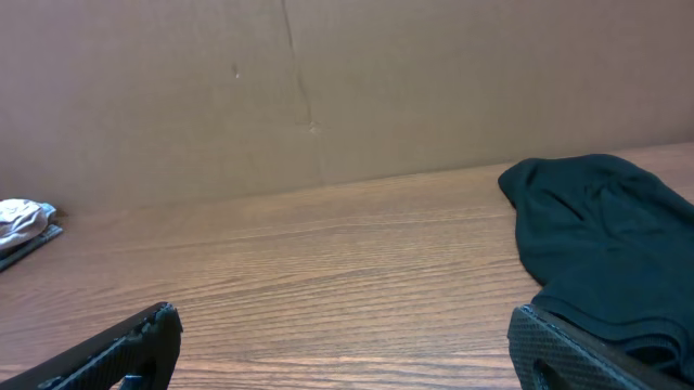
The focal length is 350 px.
| the black T-shirt at (602, 238) z distance from camera | 35 centimeters |
| larger camera distance the spot at pixel (525, 178) or the spot at pixel (100, 368) | the spot at pixel (525, 178) |
| the spot at pixel (268, 48) range from camera | 54 centimeters |
| the spot at pixel (188, 157) vs the spot at pixel (539, 173) closest | the spot at pixel (539, 173) |
